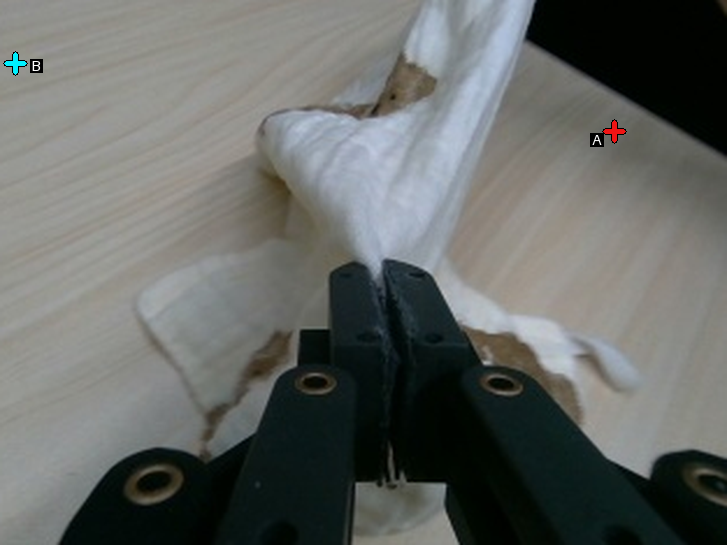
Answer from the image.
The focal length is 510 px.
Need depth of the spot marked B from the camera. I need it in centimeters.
23.1
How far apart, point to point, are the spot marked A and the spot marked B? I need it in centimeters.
35.0
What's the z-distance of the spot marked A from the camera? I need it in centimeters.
34.0
